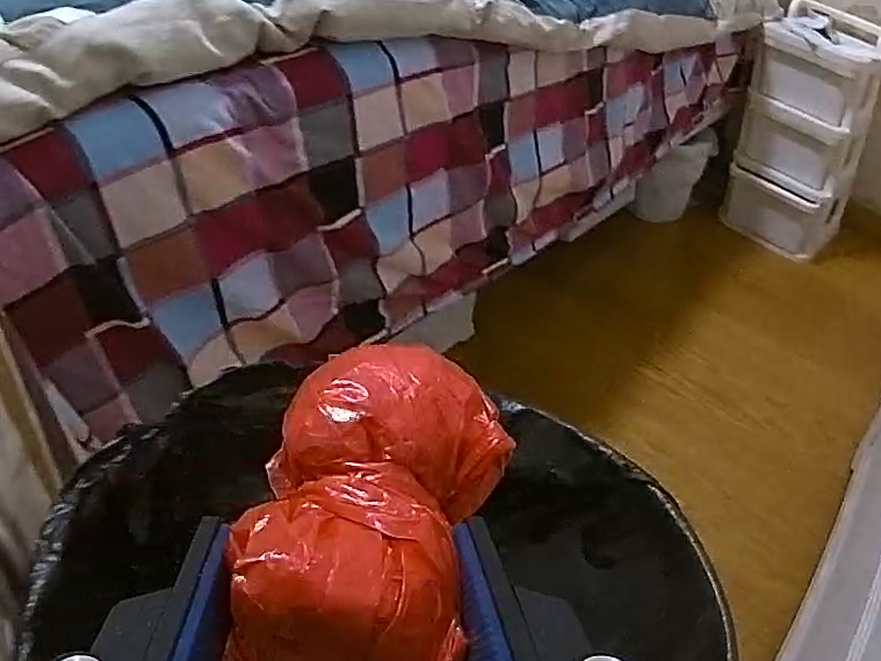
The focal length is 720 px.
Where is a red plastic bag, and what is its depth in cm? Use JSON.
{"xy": [403, 406], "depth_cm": 13.3}
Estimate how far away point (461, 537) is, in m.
0.113
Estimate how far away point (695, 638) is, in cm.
24.0
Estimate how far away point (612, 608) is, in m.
0.285
